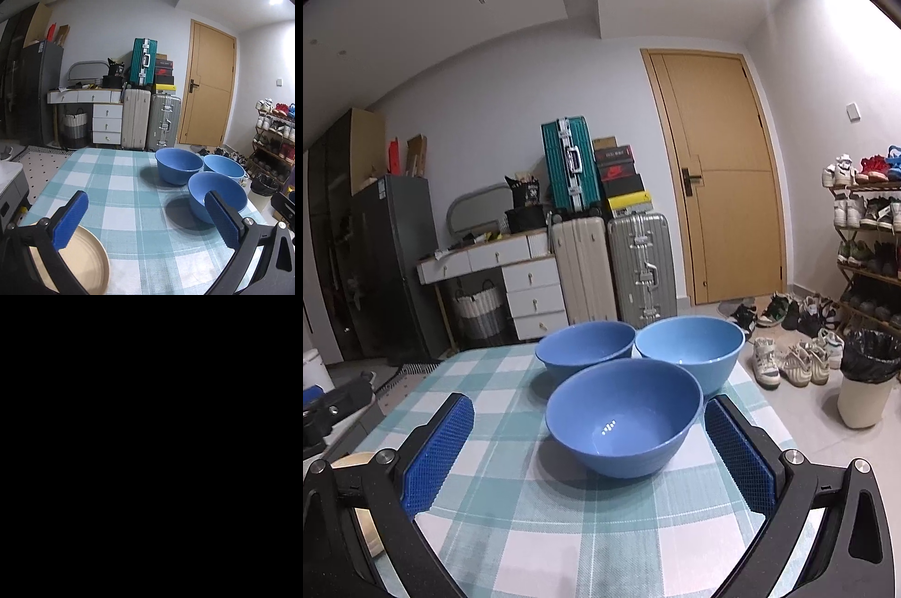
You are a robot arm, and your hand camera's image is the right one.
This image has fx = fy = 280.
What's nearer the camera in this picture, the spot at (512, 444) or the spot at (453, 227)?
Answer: the spot at (512, 444)
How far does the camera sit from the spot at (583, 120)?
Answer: 143.9 centimeters
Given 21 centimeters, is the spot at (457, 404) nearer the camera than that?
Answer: yes
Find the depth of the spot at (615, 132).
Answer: 183.0 centimeters
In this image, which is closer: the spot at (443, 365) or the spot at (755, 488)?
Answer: the spot at (755, 488)
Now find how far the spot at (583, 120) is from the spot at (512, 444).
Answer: 167.9 centimeters
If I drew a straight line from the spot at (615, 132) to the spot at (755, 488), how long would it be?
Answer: 219.2 centimeters
